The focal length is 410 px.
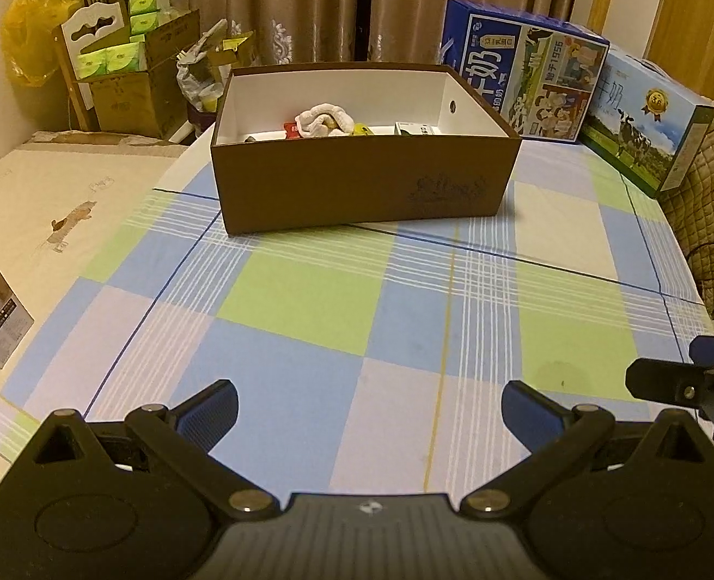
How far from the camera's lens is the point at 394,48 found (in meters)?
1.474

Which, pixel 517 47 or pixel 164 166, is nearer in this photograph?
pixel 517 47

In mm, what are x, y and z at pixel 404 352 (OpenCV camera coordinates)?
(43, 57, 365)

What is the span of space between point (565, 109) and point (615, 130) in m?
0.107

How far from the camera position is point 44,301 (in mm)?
701

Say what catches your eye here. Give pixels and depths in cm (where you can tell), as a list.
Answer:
- checked tablecloth [326, 310]: 39.4 cm
- small white carton [417, 129]
- brown shoe box [364, 179]: 42.8 cm

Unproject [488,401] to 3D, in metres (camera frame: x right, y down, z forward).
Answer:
(0.114, 0.097, 0.333)

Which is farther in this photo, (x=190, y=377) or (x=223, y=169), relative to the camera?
(x=223, y=169)

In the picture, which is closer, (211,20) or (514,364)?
(514,364)

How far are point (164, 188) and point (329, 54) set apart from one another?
136.1 cm

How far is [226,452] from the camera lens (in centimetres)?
28.9

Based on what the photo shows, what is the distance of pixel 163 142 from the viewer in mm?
1119

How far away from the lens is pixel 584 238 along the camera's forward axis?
1.621 feet

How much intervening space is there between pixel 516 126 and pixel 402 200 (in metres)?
0.348

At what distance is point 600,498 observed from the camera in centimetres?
5.3

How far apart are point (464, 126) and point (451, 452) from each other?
18.15 inches

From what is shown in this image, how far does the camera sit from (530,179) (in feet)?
1.893

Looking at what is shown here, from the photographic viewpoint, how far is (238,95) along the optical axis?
551 mm
